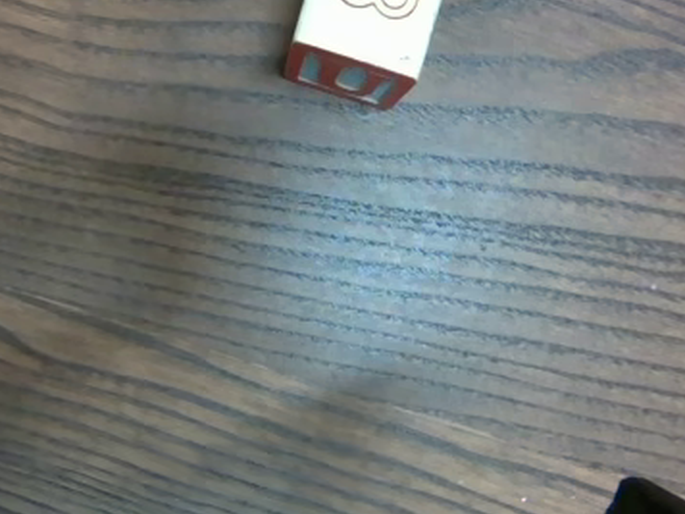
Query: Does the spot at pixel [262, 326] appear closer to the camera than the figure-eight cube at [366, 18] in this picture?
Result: No
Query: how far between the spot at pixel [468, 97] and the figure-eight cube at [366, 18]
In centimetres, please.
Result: About 4.7 centimetres
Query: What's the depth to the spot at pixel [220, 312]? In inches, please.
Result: About 6.6 inches
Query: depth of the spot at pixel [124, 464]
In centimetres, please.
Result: About 16.2 centimetres
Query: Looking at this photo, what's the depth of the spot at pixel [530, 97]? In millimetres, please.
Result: About 185 millimetres
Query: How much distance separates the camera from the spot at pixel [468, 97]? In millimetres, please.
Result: About 182 millimetres
